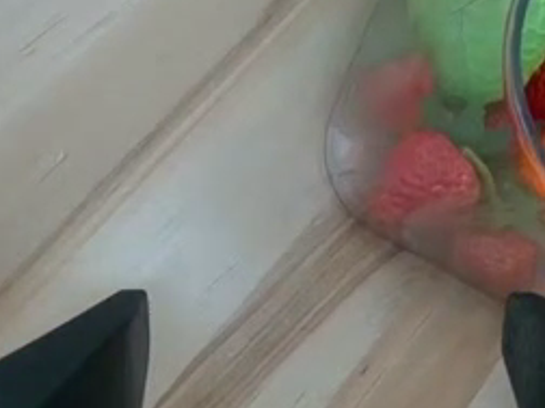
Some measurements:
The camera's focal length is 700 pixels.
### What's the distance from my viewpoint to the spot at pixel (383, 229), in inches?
Approximately 9.3 inches.

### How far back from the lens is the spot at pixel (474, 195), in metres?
About 0.216 metres from the camera.

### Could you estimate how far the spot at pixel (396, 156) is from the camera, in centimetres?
Approximately 22.2 centimetres.

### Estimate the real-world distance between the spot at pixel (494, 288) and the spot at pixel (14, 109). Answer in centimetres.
Just about 16.9 centimetres.

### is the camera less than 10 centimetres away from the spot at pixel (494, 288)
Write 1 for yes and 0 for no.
0

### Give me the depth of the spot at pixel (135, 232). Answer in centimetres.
Roughly 20.9 centimetres.

